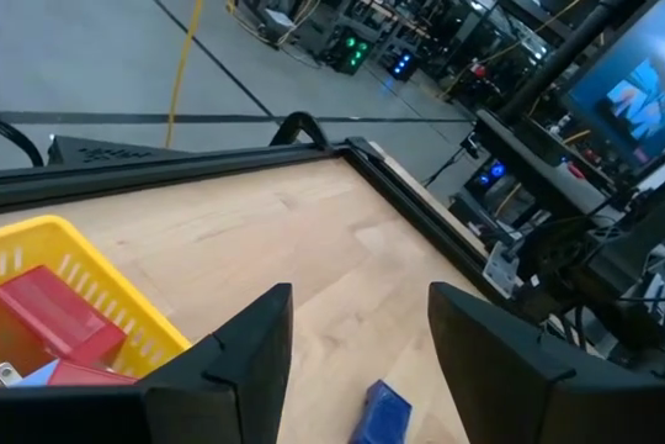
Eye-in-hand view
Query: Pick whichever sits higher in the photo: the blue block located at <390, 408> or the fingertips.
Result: The fingertips are higher in the photo.
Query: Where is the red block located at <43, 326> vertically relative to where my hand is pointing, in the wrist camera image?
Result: 0.047m down.
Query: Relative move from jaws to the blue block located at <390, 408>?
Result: Should be 0.041m to the right, 0.176m down and 0.138m forward.
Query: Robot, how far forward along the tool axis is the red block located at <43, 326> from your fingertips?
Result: 0.054m more.
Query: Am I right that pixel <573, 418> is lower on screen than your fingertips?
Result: Yes.
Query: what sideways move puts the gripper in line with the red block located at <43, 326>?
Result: It's 0.135m to the left.
